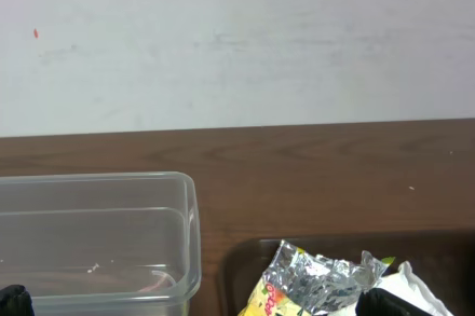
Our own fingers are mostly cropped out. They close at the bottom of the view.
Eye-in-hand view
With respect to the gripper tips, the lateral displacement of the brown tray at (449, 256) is 9 inches to the right.
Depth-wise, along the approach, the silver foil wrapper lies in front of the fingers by 6 inches.
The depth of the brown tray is 13 inches.
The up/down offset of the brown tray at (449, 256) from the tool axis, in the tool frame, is 5 inches down.
